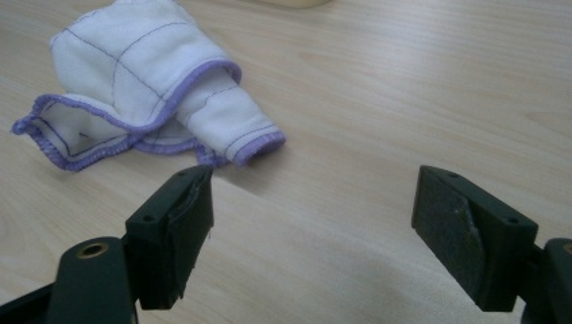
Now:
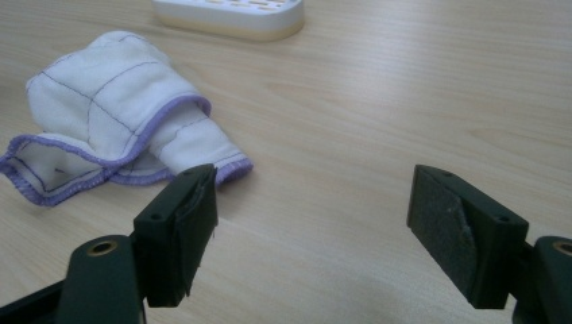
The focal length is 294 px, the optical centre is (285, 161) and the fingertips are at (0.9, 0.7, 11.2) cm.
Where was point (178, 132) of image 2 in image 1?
[208, 100]
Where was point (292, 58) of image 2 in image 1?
[327, 27]
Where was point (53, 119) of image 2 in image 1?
[77, 79]
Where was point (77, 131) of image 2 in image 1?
[102, 93]
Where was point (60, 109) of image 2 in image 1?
[85, 69]
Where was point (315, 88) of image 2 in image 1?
[352, 60]
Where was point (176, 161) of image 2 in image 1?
[204, 130]
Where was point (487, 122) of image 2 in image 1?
[547, 105]
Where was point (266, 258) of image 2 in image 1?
[298, 238]
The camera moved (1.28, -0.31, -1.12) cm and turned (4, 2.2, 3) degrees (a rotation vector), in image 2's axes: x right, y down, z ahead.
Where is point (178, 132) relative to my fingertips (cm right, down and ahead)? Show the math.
In image 1: (208, 100)
Lens distortion: small
Without the rotation = (208, 100) rotated by (-4, -2.2, -3) degrees = (194, 125)
Shift in x = 194 - 178 = 16 px
Pixels from centre = 194 - 285 = -91 px
Depth = (focal length · move right - pixels from centre · move ahead) / shift = (294 · 1.28 - (-91) · (-1.12)) / 16 = (376.32 - 101.92) / 16 = 274.4 / 16 = 17.1 cm
Right of the camera = (x - centre x) · depth / focal length = (178 - 285) · 17.1 / 294 = -6.2 cm
Down from the camera = (y - centre y) · depth / focal length = (132 - 161) · 17.1 / 294 = -1.7 cm
Offset = (right, down, depth) - fingertips = (-6.2, -1.7, 17.1) - (0.9, 0.7, 11.2) = (-7.1, -2.4, 5.9) cm
If I closed now, would that point be between the fingertips? no
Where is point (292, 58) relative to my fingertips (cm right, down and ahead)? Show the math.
In image 1: (327, 27)
Lens distortion: small
Without the rotation = (327, 27) rotated by (-4, -2.2, -3) degrees = (308, 50)
Shift in x = 308 - 292 = 16 px
Pixels from centre = 308 - 285 = 23 px
Depth = (focal length · move right - pixels from centre · move ahead) / shift = (294 · 1.28 - 23 · (-1.12)) / 16 = (376.32 - (-25.76)) / 16 = 402.08 / 16 = 25.1 cm
Right of the camera = (x - centre x) · depth / focal length = (292 - 285) · 25.1 / 294 = 0.6 cm
Down from the camera = (y - centre y) · depth / focal length = (58 - 161) · 25.1 / 294 = -8.8 cm
Offset = (right, down, depth) - fingertips = (0.6, -8.8, 25.1) - (0.9, 0.7, 11.2) = (-0.3, -9.5, 13.9) cm
If I closed now, would that point be between the fingertips? no
